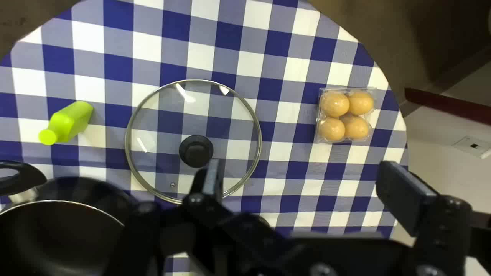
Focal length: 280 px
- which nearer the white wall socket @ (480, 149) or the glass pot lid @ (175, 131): the glass pot lid
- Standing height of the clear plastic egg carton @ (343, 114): 6 centimetres
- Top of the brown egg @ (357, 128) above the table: 6 centimetres
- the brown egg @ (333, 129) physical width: 4 centimetres
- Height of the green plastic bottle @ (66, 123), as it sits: 12 centimetres
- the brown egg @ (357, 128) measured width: 4 centimetres
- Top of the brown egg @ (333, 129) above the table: 7 centimetres
